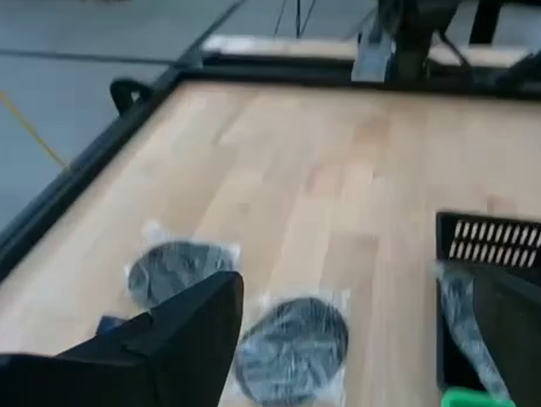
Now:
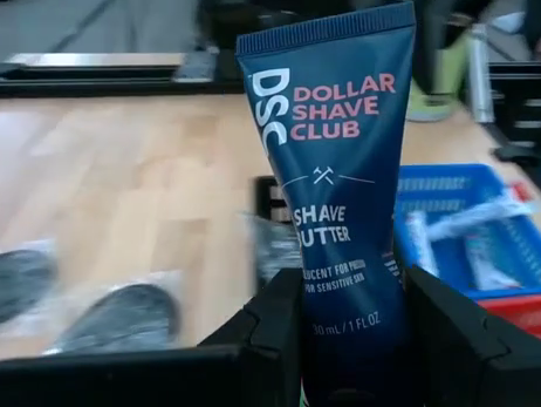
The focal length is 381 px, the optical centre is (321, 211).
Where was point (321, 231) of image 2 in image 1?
moved
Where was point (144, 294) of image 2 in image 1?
[318, 310]
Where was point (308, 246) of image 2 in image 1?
moved
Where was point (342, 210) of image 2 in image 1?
moved
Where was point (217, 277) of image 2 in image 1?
[384, 306]
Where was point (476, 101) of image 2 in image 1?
out of view
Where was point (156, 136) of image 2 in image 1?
[329, 136]
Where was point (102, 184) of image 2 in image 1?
[280, 182]
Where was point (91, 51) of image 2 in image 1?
[255, 19]
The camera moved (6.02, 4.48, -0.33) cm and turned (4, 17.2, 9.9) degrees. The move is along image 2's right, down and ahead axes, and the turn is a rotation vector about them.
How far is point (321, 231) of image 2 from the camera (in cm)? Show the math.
Match in image 1: it moved, so can't triangulate
Depth ≈ 8.2 cm
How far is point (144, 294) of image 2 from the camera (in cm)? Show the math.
Match in image 1: (318, 310)
Lens distortion: small
Without the rotation = (318, 310) rotated by (-4, -17.2, -9.9) degrees = (220, 353)
Parallax in x = 220 - 144 = 76 px
Pixels from centre = 220 - 321 = -101 px
Depth = (focal length × move right - pixels from centre × move ahead) / parallax = (381 × 6.02 - (-101) × (-0.33)) / 76 = (2293.62 - 33.33) / 76 = 2260.29 / 76 = 29.7 cm
